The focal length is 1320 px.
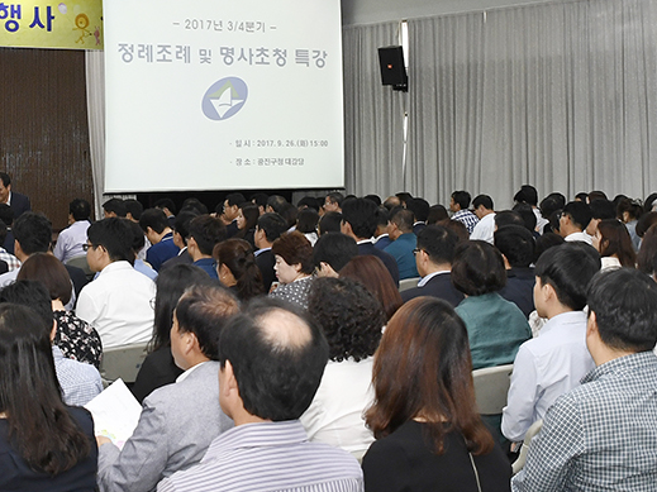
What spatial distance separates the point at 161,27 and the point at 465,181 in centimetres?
407

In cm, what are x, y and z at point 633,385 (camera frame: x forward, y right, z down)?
(339, 76, 35)

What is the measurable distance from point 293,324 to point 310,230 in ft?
23.8

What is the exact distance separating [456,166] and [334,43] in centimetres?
216

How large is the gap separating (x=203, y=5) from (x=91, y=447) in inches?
485

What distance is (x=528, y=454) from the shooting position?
3.46 metres

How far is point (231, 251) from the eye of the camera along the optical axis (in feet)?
21.1

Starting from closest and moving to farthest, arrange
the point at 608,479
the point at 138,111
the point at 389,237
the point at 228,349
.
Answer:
the point at 228,349 → the point at 608,479 → the point at 389,237 → the point at 138,111

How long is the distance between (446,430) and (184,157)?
12.4 metres

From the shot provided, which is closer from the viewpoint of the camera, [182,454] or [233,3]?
[182,454]

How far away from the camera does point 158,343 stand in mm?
4642

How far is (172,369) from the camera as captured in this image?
172 inches

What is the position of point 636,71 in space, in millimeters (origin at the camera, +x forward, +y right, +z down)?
(14318, 3231, -1847)

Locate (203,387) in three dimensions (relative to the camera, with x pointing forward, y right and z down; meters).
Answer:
(3.51, -0.34, 0.38)

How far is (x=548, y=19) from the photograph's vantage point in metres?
15.1

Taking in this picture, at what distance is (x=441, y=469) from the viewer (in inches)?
117

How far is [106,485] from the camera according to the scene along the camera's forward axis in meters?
3.52

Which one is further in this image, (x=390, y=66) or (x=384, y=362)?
(x=390, y=66)

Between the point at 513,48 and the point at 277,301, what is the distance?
12.8 metres

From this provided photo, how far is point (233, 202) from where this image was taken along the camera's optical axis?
1369 centimetres

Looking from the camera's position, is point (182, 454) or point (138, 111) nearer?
point (182, 454)

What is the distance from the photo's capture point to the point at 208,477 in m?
2.59

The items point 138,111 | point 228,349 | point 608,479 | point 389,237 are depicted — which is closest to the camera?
point 228,349
